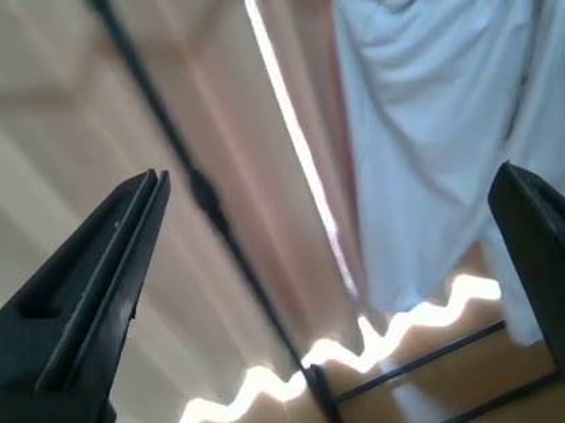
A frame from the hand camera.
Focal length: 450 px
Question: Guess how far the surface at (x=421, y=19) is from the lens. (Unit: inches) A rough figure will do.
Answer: 22 inches

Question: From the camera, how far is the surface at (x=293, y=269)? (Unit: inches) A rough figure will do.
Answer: 41 inches

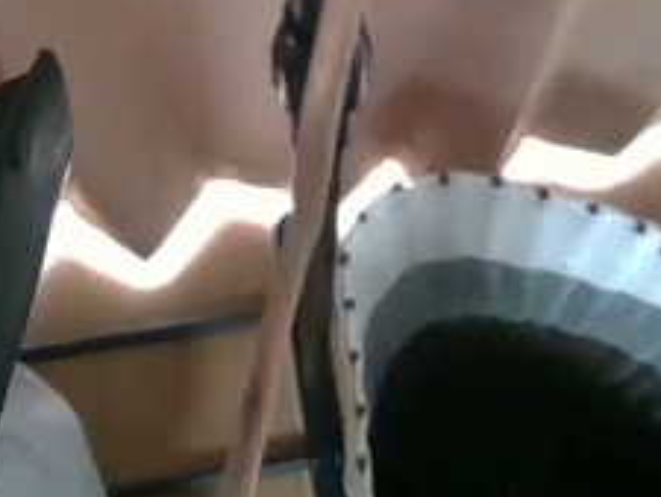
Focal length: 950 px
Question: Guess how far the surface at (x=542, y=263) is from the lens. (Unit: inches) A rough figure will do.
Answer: 33 inches

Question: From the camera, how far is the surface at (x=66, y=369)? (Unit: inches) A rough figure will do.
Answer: 42 inches

